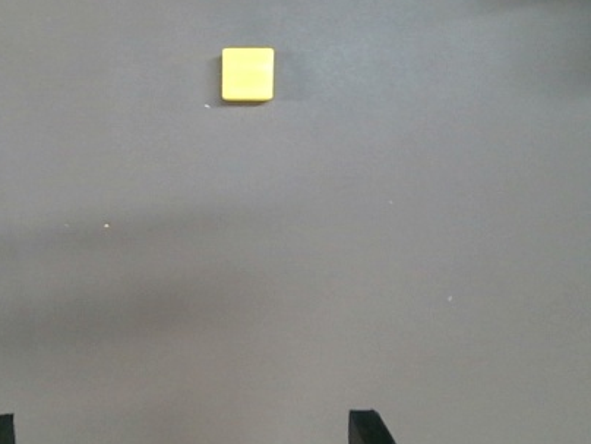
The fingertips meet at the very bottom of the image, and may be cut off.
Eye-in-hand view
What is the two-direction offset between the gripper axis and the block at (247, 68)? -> Right: 4.2cm / up: 15.9cm.
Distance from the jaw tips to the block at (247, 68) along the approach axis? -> 41.5cm.
